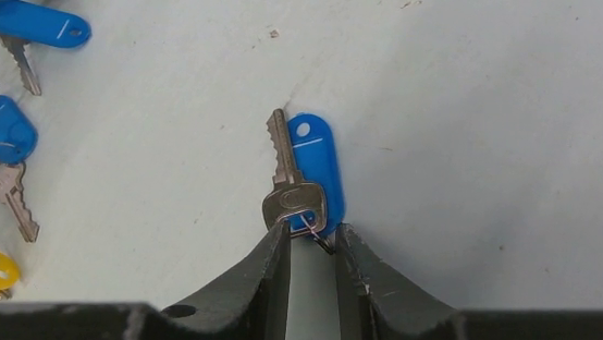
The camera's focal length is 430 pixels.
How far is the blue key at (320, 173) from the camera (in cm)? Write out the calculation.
True size: about 1.4 cm
Endpoints: (304, 177), (339, 169)
Size in the image = sqrt((339 - 304)^2 + (177 - 169)^2) = 36 px
Distance from the camera = focal length * true size / size in the image = 430 * 1.4 / 36 = 16.7 cm
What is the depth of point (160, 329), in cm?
3.6
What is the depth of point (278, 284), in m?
0.099
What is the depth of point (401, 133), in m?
0.160
